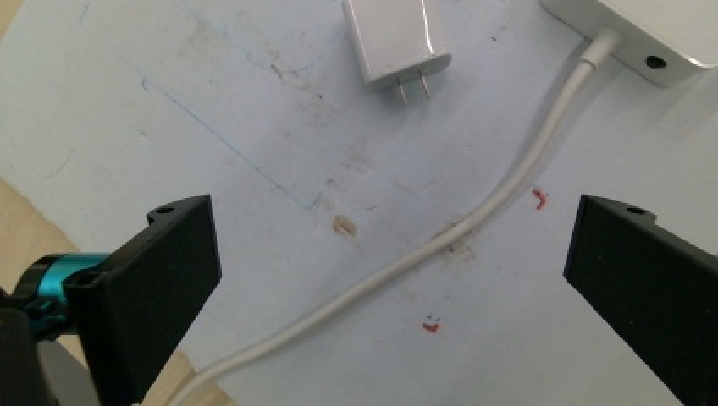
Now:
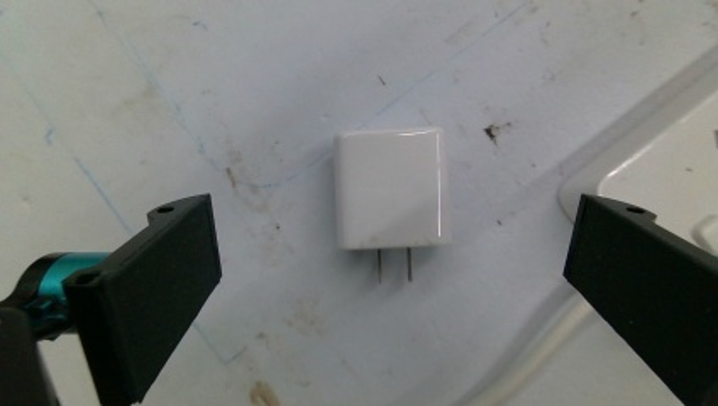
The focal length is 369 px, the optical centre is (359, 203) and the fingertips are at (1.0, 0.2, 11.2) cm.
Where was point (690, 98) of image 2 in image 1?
out of view
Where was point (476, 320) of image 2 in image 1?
[494, 122]
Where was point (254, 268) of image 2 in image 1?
[311, 132]
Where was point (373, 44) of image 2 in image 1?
out of view
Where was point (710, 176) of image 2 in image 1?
out of view
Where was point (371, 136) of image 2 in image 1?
out of view
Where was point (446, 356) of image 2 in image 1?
[475, 156]
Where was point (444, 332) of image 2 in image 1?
[469, 138]
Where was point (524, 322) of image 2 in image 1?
[534, 112]
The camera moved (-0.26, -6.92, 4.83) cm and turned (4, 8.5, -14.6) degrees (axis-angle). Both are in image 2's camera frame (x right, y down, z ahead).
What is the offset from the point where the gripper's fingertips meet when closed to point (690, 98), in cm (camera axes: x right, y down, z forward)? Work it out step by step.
Match in image 1: out of view, so can't triangulate
Estimated depth: about 15.4 cm
Right of the camera: about 14.0 cm
Down from the camera: about -4.4 cm
From the fingertips = (right, down, depth) - fingertips = (14.0, -4.4, 15.4) - (1.0, 0.2, 11.2) = (13.0, -4.6, 4.2) cm
If I closed now, would that point be between the fingertips? no
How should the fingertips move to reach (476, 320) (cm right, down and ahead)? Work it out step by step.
Match in image 1: (494, 122)
Lens distortion: small
Corrected for the turn = (494, 122) rotated by (-4, -8.5, 14.6) degrees = (446, 179)
Disparity in y = 179 - 320 = -141 px
Pixels from centre = 179 - 203 = -24 px
Depth = (focal length * move down - pixels from centre * move ahead) / disparity = (369 * (-6.92) - (-24) * 4.83) / (-141) = (-2553.48 - (-115.92)) / (-141) = -2437.56 / (-141) = 17.3 cm
Right of the camera = (x - centre x) * depth / focal length = (476 - 359) * 17.3 / 369 = 5.5 cm
Down from the camera = (y - centre y) * depth / focal length = (320 - 203) * 17.3 / 369 = 5.5 cm
From the fingertips = (right, down, depth) - fingertips = (5.5, 5.5, 17.3) - (1.0, 0.2, 11.2) = (4.5, 5.3, 6.1) cm
If I closed now, would that point be between the fingertips? no
